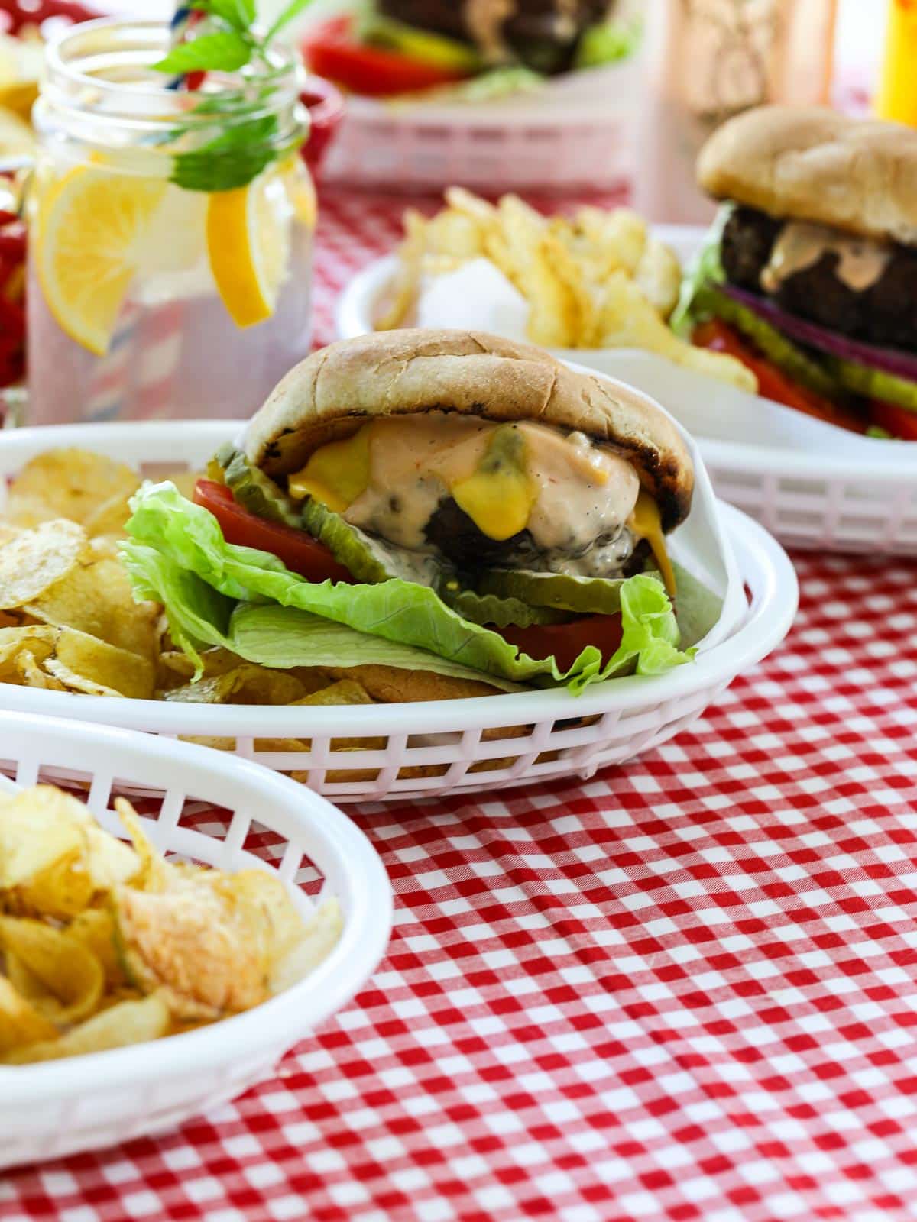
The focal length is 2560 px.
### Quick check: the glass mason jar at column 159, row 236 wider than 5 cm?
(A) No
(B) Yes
(B)

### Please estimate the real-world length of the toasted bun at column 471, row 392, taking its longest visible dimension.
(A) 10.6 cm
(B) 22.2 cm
(A)

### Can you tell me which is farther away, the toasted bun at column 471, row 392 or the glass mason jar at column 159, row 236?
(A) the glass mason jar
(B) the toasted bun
(A)

